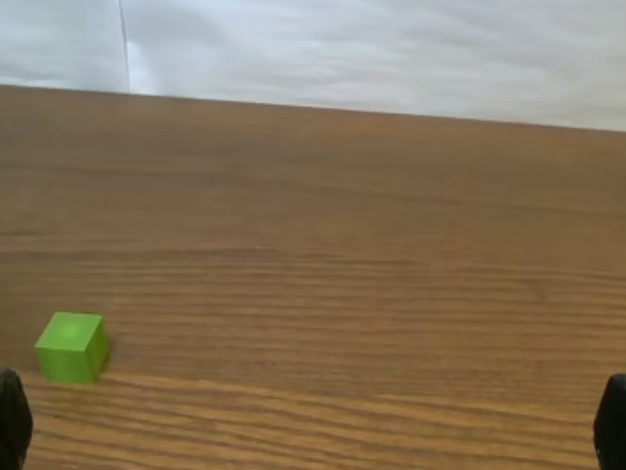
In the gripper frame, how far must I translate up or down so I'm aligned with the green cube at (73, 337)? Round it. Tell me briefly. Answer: Move the gripper 12 cm down.
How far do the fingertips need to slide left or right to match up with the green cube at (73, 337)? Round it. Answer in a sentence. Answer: Laterally, the green cube at (73, 337) lies away from the gripper tips by 13 cm to the left.
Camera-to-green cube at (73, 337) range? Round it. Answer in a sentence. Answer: Measured from the camera, the green cube at (73, 337) is 31 cm away.
